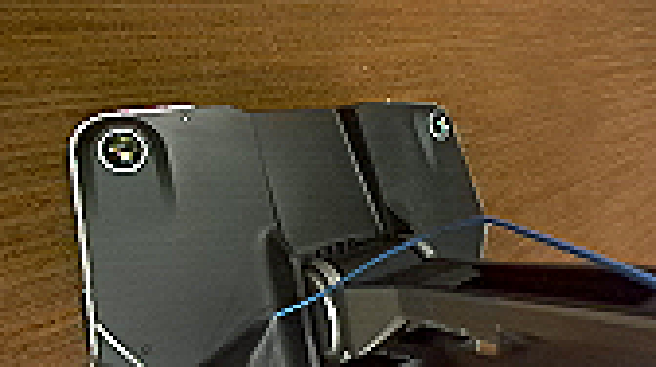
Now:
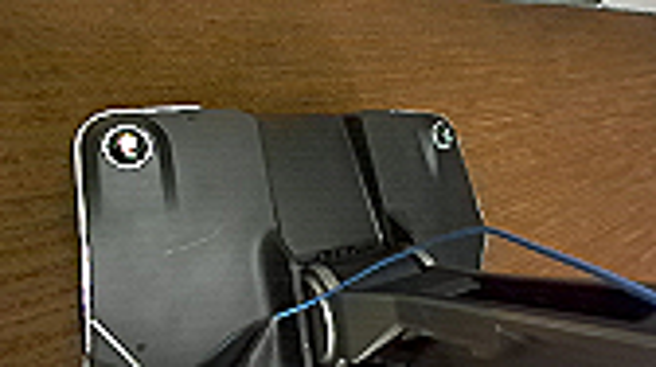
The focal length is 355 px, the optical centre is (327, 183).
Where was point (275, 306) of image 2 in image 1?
[277, 304]
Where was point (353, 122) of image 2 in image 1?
[347, 115]
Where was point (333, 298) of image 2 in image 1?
[335, 294]
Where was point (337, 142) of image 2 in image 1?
[334, 136]
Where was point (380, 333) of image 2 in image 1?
[384, 326]
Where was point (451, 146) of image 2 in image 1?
[447, 135]
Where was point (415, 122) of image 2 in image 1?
[411, 113]
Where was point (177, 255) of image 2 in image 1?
[178, 257]
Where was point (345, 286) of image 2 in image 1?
[346, 282]
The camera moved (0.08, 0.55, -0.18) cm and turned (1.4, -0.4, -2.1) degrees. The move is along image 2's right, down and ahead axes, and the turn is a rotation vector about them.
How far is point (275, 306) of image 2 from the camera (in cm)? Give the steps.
Match in image 1: (277, 304)
Lens distortion: small
With the camera's turn undone = (277, 304) rotated by (-1.4, 0.4, 2.1) degrees = (275, 312)
Disparity in y = 312 - 306 = 6 px, too small to triangulate
Estimated depth ≈ 45.7 cm
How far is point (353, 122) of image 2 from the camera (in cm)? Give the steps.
Match in image 1: (347, 115)
Lens distortion: small
With the camera's turn undone = (347, 115) rotated by (-1.4, 0.4, 2.1) degrees = (352, 125)
Disparity in y = 125 - 122 = 3 px, too small to triangulate
Estimated depth ≈ 64.5 cm
